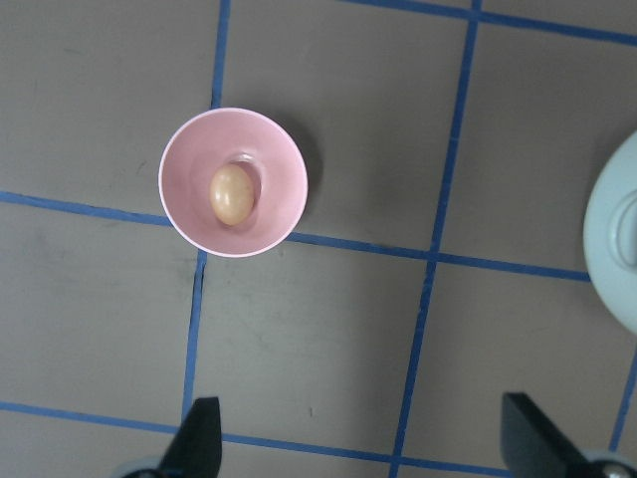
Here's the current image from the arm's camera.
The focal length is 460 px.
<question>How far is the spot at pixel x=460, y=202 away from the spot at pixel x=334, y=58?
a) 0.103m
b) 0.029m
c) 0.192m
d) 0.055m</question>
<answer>c</answer>
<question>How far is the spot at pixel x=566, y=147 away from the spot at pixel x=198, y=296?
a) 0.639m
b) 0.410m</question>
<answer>b</answer>
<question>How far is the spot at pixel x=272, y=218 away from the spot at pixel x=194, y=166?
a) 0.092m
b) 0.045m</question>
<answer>a</answer>
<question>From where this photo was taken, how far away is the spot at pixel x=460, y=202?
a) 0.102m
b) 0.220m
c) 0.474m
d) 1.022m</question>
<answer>c</answer>
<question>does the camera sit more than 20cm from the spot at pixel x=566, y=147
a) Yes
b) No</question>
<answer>a</answer>
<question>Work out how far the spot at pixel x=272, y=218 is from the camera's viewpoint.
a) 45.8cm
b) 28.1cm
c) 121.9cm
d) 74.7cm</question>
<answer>a</answer>
